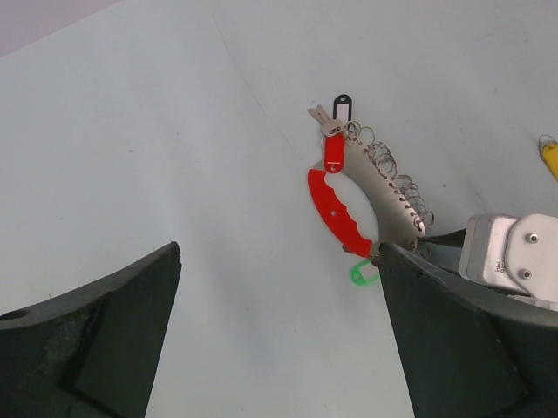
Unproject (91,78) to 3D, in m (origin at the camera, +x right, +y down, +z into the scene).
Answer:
(-0.274, -0.186, 0.482)

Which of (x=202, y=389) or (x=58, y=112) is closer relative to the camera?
(x=202, y=389)

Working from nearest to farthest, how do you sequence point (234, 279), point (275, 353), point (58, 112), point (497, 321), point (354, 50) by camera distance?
point (497, 321), point (275, 353), point (234, 279), point (354, 50), point (58, 112)

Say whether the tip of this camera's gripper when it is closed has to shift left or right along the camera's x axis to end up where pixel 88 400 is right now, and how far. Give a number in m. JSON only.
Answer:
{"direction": "left", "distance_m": 0.044}

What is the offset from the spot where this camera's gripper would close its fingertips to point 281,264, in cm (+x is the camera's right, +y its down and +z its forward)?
(0.1, 4.4, 22.9)

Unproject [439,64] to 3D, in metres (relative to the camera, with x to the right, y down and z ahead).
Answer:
(0.192, -0.176, 0.410)

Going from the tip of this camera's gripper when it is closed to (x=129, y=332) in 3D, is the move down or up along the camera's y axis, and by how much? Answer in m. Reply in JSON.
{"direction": "down", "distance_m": 0.019}

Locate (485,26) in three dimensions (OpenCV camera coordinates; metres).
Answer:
(0.250, -0.224, 0.414)

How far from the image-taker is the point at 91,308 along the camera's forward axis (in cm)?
8.1

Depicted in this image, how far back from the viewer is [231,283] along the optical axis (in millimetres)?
381

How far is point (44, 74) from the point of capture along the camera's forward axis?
0.497 m

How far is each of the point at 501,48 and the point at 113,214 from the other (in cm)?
51.6

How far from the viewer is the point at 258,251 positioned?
0.386 m

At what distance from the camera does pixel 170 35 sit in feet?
1.574

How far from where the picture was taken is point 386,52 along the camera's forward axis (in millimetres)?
424

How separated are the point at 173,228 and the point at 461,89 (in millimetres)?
381

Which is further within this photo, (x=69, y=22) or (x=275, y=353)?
(x=69, y=22)

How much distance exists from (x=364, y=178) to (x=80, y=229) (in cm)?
35.7

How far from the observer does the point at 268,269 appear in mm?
379

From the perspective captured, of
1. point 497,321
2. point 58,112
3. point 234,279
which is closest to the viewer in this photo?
point 497,321

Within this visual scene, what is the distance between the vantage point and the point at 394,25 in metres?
0.432

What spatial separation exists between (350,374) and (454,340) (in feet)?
0.952

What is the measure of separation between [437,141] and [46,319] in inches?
15.86

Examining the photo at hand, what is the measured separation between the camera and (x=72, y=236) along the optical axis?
16.73 inches

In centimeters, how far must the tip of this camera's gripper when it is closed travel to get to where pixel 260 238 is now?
24.1

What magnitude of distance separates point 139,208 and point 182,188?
0.059m

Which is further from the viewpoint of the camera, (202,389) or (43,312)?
(202,389)
